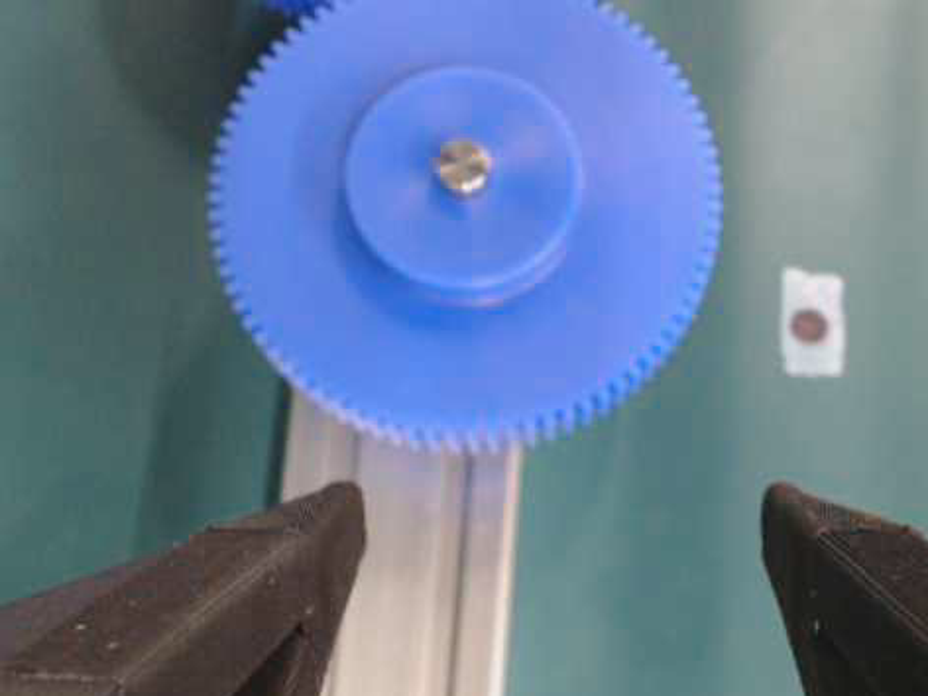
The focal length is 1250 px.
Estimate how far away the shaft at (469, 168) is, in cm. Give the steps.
Physical size ~ 1.2 cm
Edge pixels: (439, 168), (490, 168)
Size in pixels = 490 - 439 = 51 px
Distance from the camera = focal length * physical size / size in pixels = 1250 * 1.2 / 51 = 29.4 cm
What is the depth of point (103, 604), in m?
0.109
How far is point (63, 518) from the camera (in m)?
0.345
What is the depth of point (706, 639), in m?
0.344
